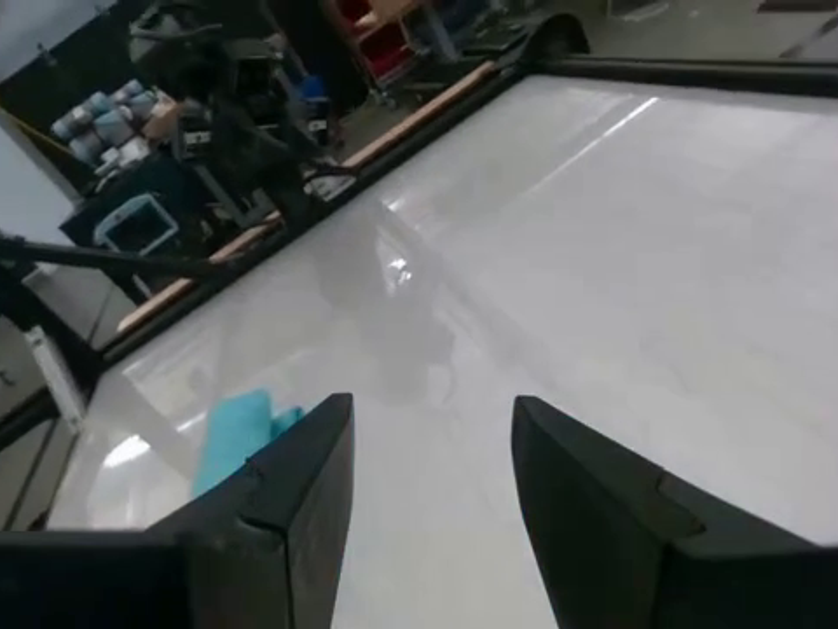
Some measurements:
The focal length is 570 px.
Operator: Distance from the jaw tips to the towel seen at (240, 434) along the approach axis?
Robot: Around 24.9 cm forward.
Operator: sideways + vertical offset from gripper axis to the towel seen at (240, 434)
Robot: It's 11.3 cm to the left and 16.1 cm down.
